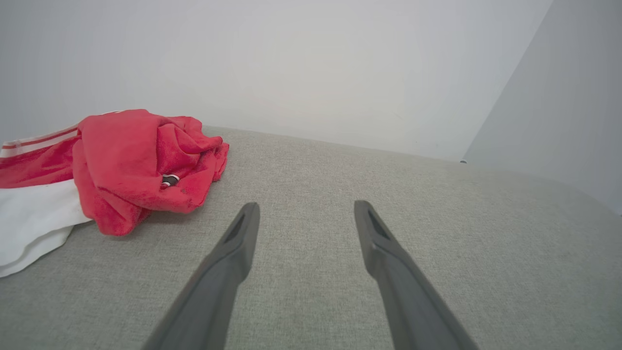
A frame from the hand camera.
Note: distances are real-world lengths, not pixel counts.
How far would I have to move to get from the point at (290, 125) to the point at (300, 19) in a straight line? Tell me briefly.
Approximately 9.3in.
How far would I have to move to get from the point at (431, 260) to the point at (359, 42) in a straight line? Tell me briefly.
Approximately 18.2in.
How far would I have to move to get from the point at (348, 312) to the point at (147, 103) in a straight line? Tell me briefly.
Approximately 24.2in.
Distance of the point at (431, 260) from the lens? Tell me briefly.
The camera is 9.2in from the point at (431, 260).
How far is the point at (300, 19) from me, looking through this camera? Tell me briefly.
19.0in.
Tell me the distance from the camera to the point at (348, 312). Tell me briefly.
7.3in, roughly.
